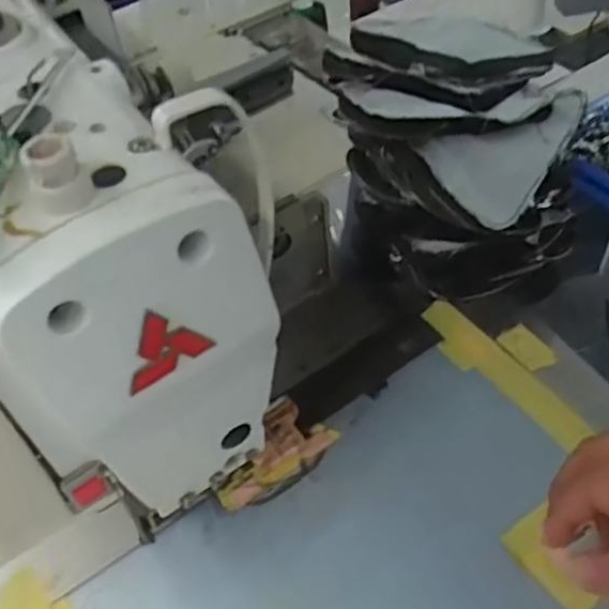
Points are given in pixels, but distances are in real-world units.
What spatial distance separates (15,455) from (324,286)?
0.281 meters

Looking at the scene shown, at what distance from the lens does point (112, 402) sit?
27.4cm

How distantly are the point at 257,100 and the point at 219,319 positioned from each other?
1.480ft

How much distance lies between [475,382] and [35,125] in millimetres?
332

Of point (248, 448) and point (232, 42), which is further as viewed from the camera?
point (232, 42)

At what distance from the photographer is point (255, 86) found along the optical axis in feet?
2.241

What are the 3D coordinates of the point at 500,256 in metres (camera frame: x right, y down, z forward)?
(0.143, -0.035, 0.519)

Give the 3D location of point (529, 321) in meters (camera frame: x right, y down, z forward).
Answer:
(0.169, 0.013, 0.533)

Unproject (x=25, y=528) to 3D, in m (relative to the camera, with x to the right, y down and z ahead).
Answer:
(-0.117, 0.094, 0.300)

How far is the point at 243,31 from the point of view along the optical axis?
843mm

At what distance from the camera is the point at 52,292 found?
23.5cm

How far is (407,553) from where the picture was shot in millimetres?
407

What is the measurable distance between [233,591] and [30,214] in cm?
26.3

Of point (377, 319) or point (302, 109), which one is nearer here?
point (377, 319)

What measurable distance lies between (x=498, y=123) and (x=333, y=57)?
140 mm

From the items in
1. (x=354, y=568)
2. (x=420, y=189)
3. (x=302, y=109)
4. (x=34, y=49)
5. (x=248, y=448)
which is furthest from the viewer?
(x=302, y=109)

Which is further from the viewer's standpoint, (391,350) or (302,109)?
(302,109)

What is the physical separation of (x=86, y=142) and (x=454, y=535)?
294 millimetres

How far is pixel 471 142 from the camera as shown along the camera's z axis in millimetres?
475

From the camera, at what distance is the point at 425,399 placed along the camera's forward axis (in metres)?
0.488

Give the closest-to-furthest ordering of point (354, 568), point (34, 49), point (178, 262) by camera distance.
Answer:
point (178, 262)
point (34, 49)
point (354, 568)

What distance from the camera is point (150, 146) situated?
0.271 meters

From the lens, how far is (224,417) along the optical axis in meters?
0.341
